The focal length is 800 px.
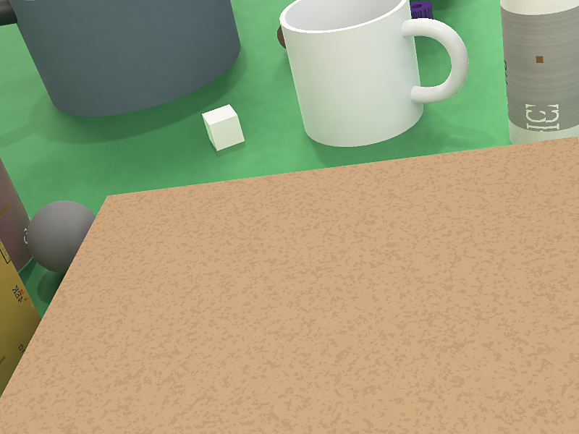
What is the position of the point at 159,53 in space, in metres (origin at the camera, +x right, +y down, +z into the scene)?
(-0.095, -0.120, 0.587)

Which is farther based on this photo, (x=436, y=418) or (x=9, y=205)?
(x=9, y=205)

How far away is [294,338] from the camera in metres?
0.300

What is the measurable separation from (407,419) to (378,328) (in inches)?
1.79

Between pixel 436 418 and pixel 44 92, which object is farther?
pixel 44 92

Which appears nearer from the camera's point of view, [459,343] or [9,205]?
[459,343]

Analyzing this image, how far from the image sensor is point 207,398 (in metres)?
0.284

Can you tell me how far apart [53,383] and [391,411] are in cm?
13.3

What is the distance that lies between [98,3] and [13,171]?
0.435ft

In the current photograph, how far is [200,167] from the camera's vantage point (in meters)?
0.513

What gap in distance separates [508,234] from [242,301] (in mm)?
111

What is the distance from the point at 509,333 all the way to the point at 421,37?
1.223ft

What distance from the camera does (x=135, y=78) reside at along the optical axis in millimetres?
592

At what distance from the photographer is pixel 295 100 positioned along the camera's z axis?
1.845 feet

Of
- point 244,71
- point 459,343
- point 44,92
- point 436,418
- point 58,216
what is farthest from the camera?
point 44,92

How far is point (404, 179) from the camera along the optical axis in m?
0.374

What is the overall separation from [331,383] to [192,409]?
1.97 inches

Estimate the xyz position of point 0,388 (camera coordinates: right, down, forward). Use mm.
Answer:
(-128, 76, 355)

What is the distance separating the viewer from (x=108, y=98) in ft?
1.972

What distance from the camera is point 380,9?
0.511m

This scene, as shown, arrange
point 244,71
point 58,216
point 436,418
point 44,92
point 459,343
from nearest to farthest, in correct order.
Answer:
point 436,418 → point 459,343 → point 58,216 → point 244,71 → point 44,92

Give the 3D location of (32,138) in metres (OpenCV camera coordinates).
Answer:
(-0.195, -0.060, 0.606)

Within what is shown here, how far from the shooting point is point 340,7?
519mm
